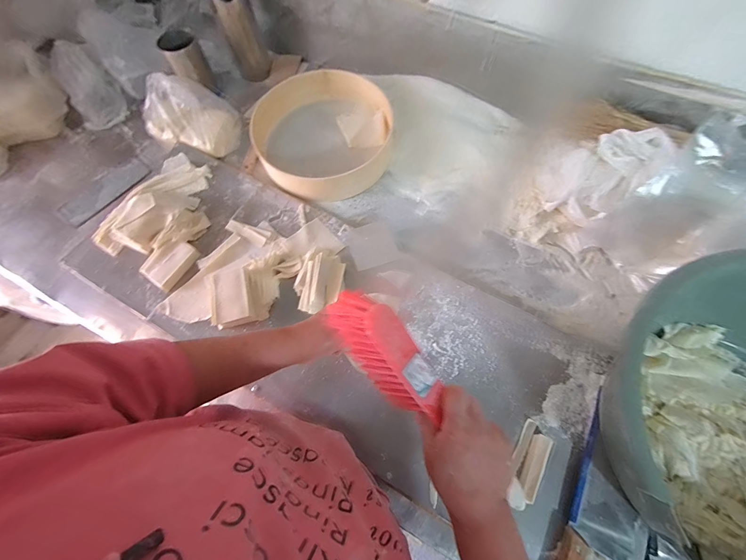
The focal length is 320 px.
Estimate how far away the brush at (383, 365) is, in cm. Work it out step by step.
Edge pixels: (341, 291), (439, 423)
Real size across the view ≈ 17.2 cm
Size in the image = √((439 − 341)² + (423 − 291)²) = 164 px
Distance = focal length × real size / size in the image = 320 × 17.2 / 164 = 33.6 cm
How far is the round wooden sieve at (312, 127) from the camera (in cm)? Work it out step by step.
Edge pixels: (249, 135), (392, 135)
Real size across the view ≈ 31.6 cm
Size in the image = 392 − 249 = 143 px
Distance = focal length × real size / size in the image = 320 × 31.6 / 143 = 70.7 cm
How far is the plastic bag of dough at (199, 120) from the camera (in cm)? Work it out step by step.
Edge pixels: (143, 105), (243, 126)
Real size across the view ≈ 22.5 cm
Size in the image = √((243 − 143)² + (126 − 105)²) = 102 px
Distance = focal length × real size / size in the image = 320 × 22.5 / 102 = 70.6 cm
